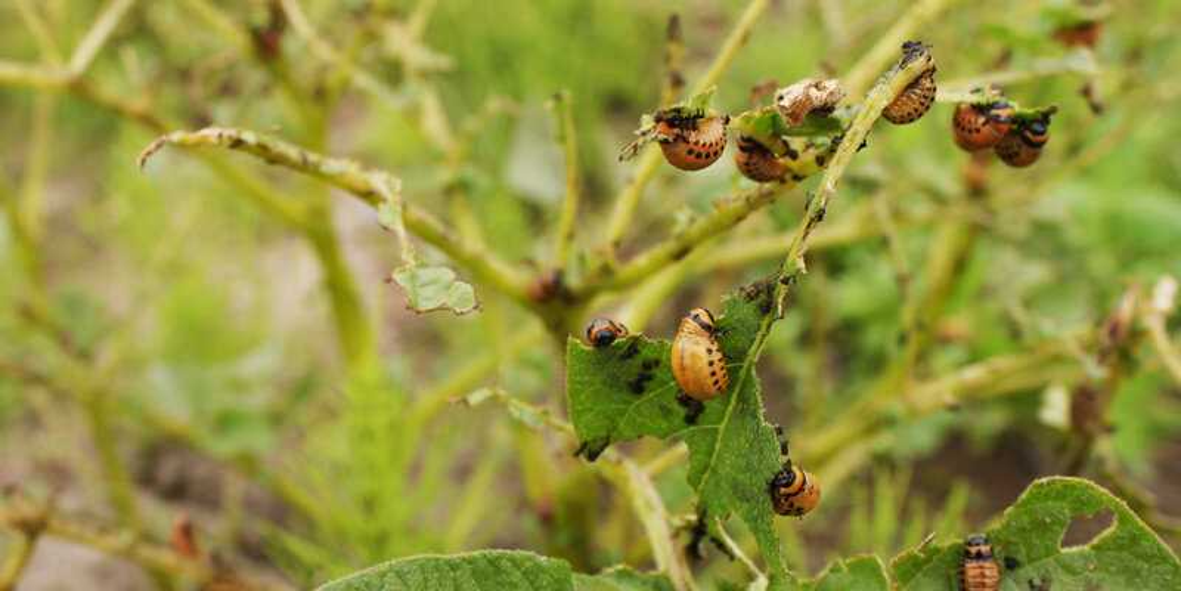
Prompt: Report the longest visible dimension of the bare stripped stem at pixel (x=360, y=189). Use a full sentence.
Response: Based on the photo, the length of the bare stripped stem at pixel (x=360, y=189) is estimated at 4.9 centimeters.

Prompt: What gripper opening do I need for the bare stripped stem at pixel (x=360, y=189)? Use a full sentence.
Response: Measured across, the bare stripped stem at pixel (x=360, y=189) comes to 0.3 centimeters.

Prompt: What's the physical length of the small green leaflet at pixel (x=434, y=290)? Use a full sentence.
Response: Along its longest axis, the small green leaflet at pixel (x=434, y=290) measures 1.0 centimeters.

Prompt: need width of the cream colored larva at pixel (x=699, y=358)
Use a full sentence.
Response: The breadth of the cream colored larva at pixel (x=699, y=358) is about 0.6 centimeters.

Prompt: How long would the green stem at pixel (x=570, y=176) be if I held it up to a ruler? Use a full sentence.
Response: In the real world, the longest dimension of the green stem at pixel (x=570, y=176) is about 2.5 centimeters.

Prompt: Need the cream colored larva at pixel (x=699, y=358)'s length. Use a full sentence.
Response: Measured end to end, the cream colored larva at pixel (x=699, y=358) is approximately 1.0 centimeters.

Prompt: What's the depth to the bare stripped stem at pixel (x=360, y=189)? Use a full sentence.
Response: The bare stripped stem at pixel (x=360, y=189) sits 21.6 centimeters from the camera.

